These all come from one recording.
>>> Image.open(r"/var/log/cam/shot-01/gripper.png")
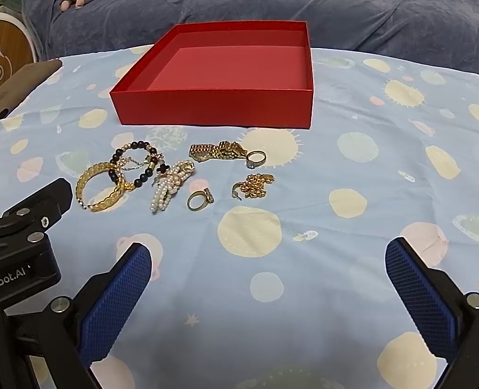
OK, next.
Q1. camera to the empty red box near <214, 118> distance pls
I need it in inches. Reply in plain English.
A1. The empty red box near <214, 118> lies at roughly 12 in from the camera.

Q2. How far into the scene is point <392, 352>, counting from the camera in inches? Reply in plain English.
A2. Point <392, 352> lies at roughly 6 in from the camera.

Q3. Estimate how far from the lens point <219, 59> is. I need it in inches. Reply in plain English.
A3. The distance from the camera to point <219, 59> is 17 in.

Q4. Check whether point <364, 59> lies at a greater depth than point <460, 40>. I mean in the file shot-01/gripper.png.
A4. no

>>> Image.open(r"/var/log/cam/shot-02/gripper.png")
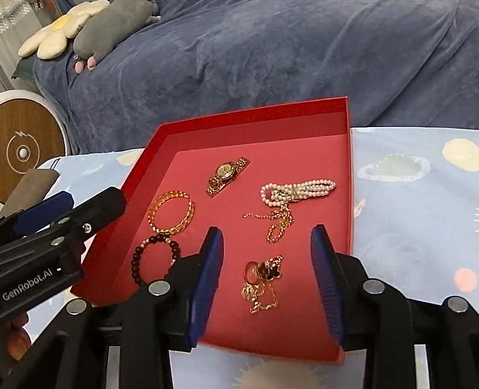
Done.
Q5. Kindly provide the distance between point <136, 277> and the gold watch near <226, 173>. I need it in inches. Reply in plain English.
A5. In the real scene, point <136, 277> and the gold watch near <226, 173> are separated by 6 in, point to point.

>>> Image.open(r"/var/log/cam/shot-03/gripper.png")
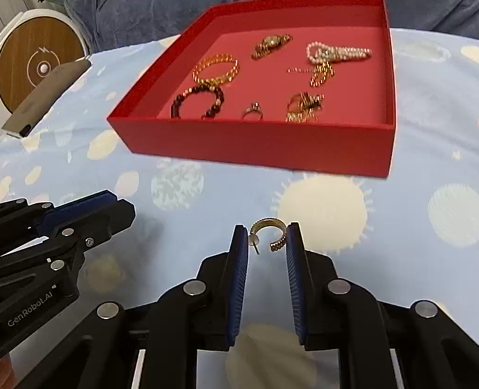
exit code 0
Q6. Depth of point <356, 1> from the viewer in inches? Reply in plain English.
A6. The scene depth at point <356, 1> is 11 in.

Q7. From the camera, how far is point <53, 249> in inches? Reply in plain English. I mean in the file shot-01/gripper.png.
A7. Point <53, 249> is at a depth of 9 in.

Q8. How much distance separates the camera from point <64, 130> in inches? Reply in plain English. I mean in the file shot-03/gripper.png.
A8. The range from the camera to point <64, 130> is 14 in.

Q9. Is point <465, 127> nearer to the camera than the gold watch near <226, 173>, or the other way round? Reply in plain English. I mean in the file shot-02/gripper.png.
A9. Of the two, the gold watch near <226, 173> and point <465, 127>, the one nearest the camera is the gold watch near <226, 173>.

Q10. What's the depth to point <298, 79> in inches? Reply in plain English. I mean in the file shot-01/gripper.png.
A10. In camera coordinates, point <298, 79> has a depth of 15 in.

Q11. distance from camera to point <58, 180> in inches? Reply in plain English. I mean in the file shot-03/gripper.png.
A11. The camera sees point <58, 180> at a depth of 12 in.

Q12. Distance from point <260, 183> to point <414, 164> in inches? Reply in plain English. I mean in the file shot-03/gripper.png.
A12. The distance of point <414, 164> from point <260, 183> is about 5 in.

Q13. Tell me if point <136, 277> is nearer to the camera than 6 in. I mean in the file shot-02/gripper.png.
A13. no

